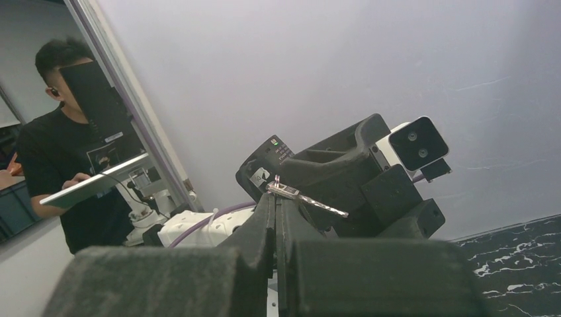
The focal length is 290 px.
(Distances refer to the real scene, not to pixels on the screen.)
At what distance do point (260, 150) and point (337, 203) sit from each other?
11.0 cm

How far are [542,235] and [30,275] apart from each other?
3030 millimetres

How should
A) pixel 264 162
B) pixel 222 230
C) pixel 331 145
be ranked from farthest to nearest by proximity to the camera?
pixel 222 230 > pixel 264 162 > pixel 331 145

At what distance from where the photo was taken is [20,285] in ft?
6.96

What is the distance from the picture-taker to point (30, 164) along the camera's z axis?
108.0 centimetres

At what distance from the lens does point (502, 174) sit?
0.65m

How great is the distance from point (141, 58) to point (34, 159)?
791 millimetres

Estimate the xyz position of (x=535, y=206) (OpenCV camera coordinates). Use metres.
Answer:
(0.597, 0.106, 0.665)

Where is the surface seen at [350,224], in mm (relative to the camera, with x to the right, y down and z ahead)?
(55, 50, 227)

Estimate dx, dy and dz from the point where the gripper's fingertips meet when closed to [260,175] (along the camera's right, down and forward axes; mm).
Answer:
(-19, -5, 149)

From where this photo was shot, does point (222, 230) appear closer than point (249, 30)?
Yes

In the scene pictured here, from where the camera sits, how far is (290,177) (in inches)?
7.96

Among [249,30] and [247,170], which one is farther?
[249,30]

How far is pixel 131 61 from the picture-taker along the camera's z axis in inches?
25.63

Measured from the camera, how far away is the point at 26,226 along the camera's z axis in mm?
2297

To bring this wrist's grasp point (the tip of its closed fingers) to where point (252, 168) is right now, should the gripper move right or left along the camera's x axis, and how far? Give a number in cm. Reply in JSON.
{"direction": "left", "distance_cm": 2.8}

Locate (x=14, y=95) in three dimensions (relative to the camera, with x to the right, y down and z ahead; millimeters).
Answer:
(-2544, -632, 2713)

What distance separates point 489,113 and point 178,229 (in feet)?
2.18

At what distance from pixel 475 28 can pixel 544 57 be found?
15.0 cm

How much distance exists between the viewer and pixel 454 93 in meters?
0.60

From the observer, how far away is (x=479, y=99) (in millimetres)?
605

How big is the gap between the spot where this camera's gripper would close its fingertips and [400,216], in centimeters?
12.7

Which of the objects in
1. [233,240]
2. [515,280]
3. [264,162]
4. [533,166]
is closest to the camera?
[233,240]

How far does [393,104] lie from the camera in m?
0.62

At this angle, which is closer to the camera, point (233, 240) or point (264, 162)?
point (233, 240)

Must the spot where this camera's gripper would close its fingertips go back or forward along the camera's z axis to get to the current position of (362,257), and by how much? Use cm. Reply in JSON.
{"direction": "back", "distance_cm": 11.6}

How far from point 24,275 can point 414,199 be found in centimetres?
293.6
